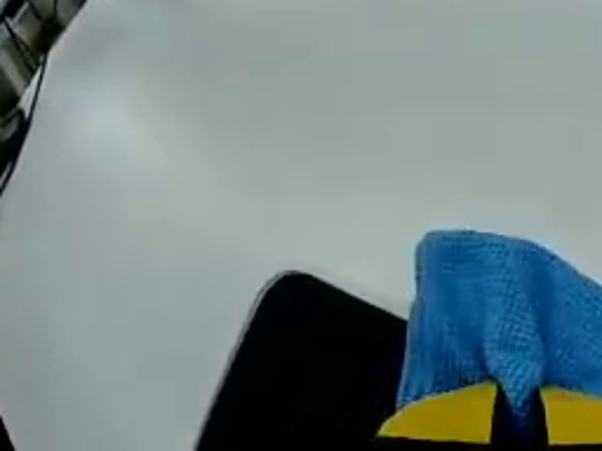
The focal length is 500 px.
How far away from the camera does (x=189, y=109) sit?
0.288 meters

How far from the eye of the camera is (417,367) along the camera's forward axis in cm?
13.0

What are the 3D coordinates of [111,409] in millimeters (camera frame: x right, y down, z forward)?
(-105, 93, 232)

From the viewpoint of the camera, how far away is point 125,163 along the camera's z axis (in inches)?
12.08

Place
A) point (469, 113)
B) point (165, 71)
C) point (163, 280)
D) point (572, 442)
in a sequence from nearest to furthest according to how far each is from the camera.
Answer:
point (572, 442) → point (469, 113) → point (163, 280) → point (165, 71)

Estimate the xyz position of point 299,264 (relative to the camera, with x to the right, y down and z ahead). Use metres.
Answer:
(-0.001, 0.015, 0.194)

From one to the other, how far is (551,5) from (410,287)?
0.439ft

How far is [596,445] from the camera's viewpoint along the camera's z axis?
0.231 feet

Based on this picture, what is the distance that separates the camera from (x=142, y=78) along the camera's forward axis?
348 millimetres

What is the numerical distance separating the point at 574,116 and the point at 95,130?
0.336 metres

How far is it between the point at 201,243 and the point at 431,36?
0.143 metres

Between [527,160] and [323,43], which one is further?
[323,43]

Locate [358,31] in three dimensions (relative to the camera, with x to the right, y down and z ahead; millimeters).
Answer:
(25, -96, 233)

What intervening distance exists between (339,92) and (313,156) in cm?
3.3

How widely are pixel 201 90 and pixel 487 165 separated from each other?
0.622ft

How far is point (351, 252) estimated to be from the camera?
182mm

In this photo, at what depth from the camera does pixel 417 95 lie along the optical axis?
0.640 ft

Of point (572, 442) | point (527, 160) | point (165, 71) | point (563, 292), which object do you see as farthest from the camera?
point (165, 71)

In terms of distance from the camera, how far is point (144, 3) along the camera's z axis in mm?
435

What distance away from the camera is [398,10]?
8.84 inches

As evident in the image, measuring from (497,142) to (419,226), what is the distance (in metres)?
0.042

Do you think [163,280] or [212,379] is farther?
[163,280]
